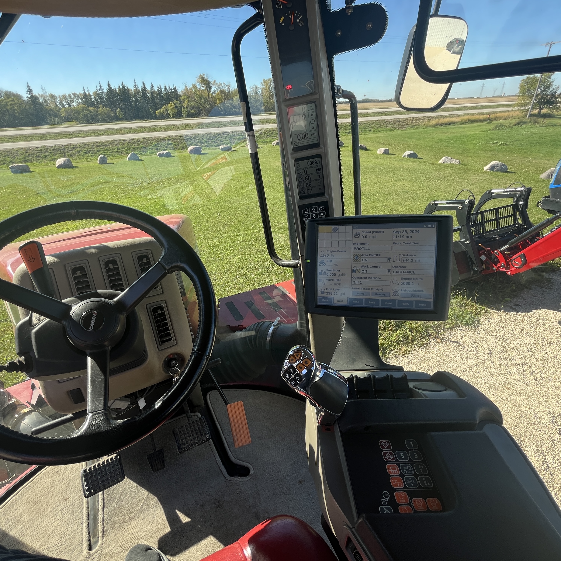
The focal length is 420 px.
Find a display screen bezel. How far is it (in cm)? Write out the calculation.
Location: (383, 312)
Opposite edges: (304, 270), (451, 269)
Size in the image = sqrt((451 - 304)^2 + (270 - 269)^2) = 147 px
Physical size ≈ 28.1 cm
Distance = focal length * physical size / size in the image = 420 * 28.1 / 147 = 80.3 cm
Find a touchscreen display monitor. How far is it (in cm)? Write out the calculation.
Location: (380, 266)
Opposite edges: (306, 270), (448, 263)
Size in the image = sqrt((448 - 306)^2 + (270 - 263)^2) = 142 px
Physical size ≈ 27.8 cm
Distance = focal length * physical size / size in the image = 420 * 27.8 / 142 = 82.2 cm
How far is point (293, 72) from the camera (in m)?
1.094
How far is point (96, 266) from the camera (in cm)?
103.4
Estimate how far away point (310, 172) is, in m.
1.192
